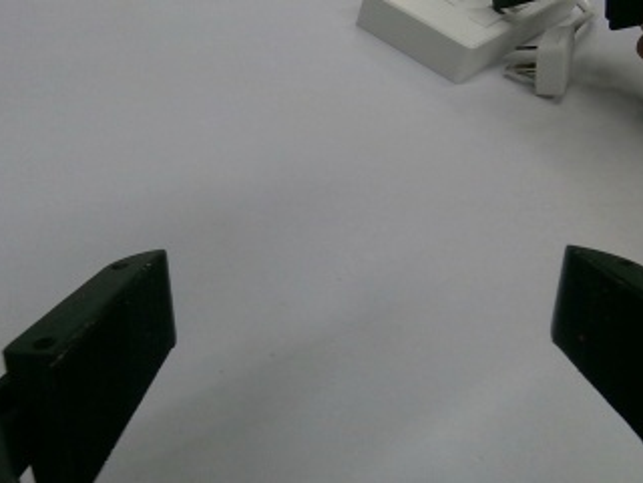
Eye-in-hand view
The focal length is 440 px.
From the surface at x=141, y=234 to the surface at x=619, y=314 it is 0.15 m.
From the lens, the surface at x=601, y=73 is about 0.33 m away.
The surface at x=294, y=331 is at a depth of 0.15 m.
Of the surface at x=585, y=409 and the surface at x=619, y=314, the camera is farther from the surface at x=585, y=409.
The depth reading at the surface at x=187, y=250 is 0.16 m.
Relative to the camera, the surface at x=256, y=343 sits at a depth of 0.15 m.
